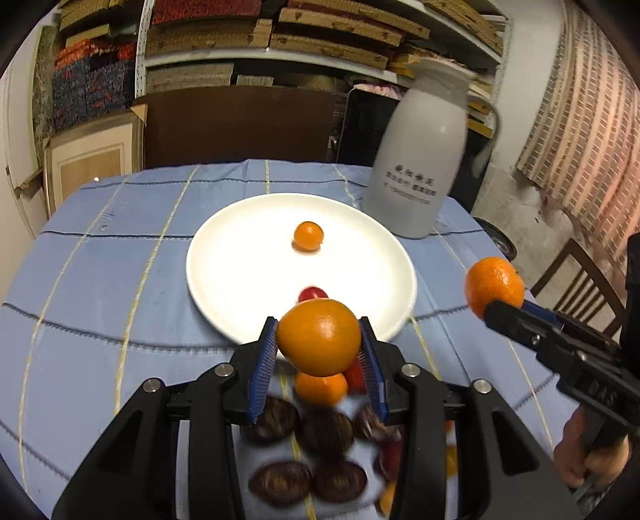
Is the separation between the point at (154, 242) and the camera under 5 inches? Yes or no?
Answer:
No
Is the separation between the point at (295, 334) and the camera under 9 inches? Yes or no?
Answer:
Yes
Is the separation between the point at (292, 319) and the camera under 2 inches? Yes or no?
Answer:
No
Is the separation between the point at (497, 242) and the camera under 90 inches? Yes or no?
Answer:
Yes
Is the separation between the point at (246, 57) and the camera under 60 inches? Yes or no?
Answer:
Yes
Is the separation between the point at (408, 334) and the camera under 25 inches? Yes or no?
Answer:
Yes
